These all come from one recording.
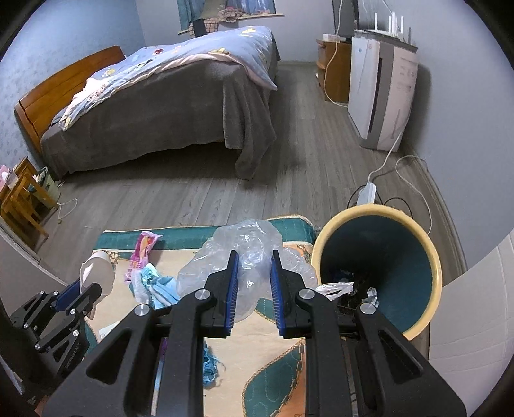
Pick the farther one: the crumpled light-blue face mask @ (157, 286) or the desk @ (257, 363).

the crumpled light-blue face mask

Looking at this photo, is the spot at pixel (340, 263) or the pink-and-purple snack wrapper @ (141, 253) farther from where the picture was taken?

the spot at pixel (340, 263)

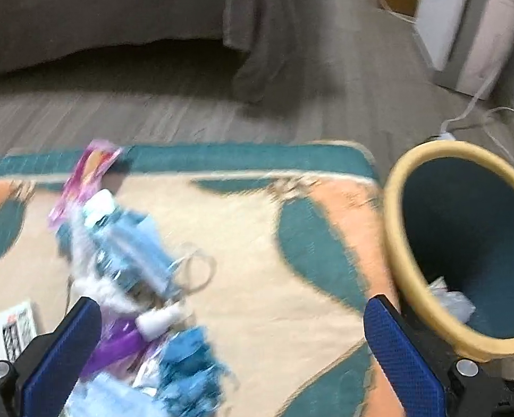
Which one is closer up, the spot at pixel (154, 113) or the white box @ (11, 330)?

the white box @ (11, 330)

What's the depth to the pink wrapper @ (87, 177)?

0.317 metres

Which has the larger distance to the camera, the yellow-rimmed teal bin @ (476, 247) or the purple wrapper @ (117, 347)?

the yellow-rimmed teal bin

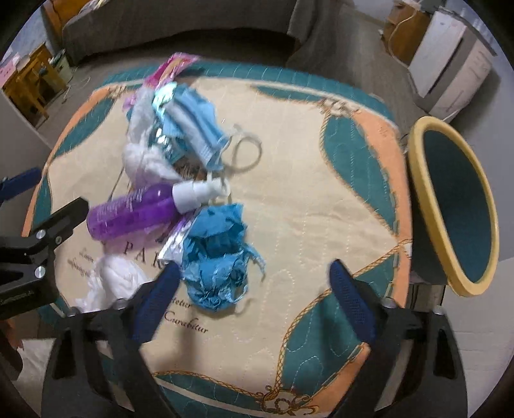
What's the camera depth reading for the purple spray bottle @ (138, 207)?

0.128 metres

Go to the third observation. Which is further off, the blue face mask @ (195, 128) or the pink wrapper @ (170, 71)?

the pink wrapper

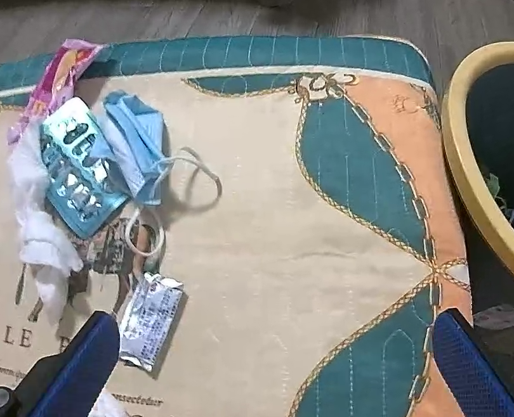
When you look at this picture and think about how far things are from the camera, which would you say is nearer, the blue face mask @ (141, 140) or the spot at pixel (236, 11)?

the blue face mask @ (141, 140)

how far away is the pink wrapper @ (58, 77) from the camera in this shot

0.291 metres

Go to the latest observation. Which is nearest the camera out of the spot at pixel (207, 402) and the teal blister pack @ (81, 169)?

the spot at pixel (207, 402)

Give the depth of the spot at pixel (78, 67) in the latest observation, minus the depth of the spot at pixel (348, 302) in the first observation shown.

-0.110 metres

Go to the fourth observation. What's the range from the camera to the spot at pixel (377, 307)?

0.212 metres

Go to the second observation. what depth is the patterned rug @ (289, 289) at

0.275 metres

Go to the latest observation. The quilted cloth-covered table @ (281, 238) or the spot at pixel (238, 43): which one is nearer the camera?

the quilted cloth-covered table @ (281, 238)

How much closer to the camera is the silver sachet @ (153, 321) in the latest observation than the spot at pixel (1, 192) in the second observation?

0.110 metres

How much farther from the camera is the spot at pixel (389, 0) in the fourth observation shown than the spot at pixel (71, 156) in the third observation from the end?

0.351 metres

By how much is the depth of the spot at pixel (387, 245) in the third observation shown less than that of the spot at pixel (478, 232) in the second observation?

0.257 metres

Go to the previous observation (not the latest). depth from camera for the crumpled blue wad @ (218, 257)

0.122 metres

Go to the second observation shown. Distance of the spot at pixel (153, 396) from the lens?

0.210 metres

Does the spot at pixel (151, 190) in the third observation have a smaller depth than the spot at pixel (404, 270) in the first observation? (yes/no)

yes

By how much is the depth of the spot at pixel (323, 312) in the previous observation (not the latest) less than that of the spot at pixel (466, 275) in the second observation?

0.312 metres

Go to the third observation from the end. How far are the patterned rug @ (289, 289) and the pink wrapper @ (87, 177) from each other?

0.239 metres

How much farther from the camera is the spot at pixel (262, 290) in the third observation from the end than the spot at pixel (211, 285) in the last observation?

0.042 metres

